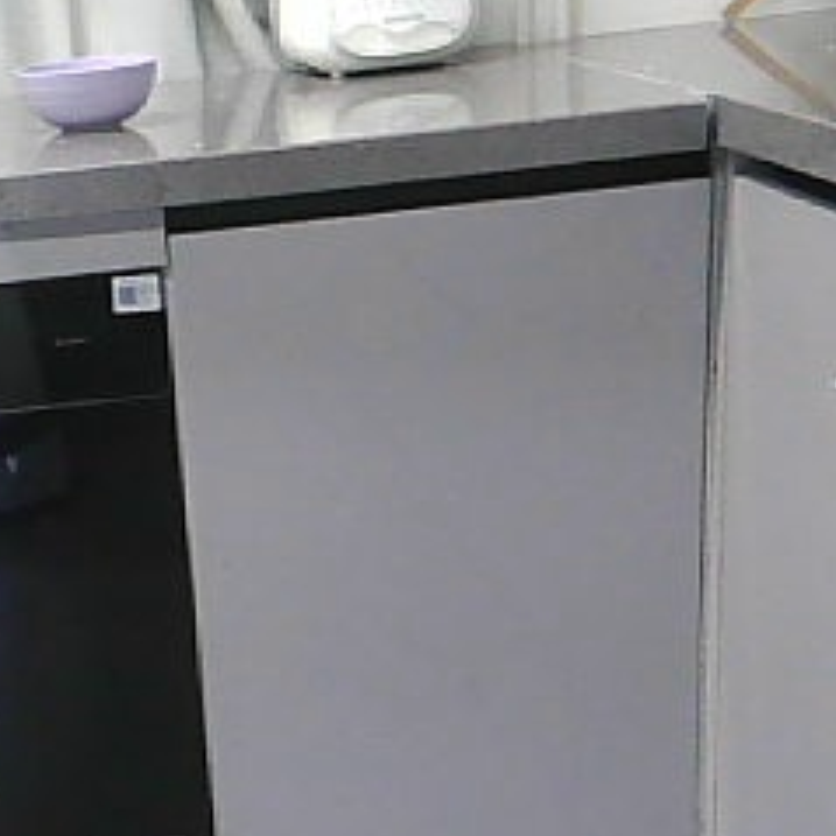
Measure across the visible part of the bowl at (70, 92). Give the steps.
True size ≈ 11.5 cm
Edge pixels: (22, 92), (148, 92)
Apparent size = 148 − 22 = 126 px
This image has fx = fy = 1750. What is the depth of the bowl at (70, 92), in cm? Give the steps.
Depth = focal length × true size ÷ apparent size = 1750 × 11.5 ÷ 126 = 159.7 cm
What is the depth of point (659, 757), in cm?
167.2
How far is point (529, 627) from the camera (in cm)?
161.1
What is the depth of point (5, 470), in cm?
152.6
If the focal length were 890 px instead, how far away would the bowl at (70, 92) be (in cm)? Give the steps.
Depth = focal length × true size ÷ apparent size = 890 × 11.5 ÷ 126 = 81.2 cm
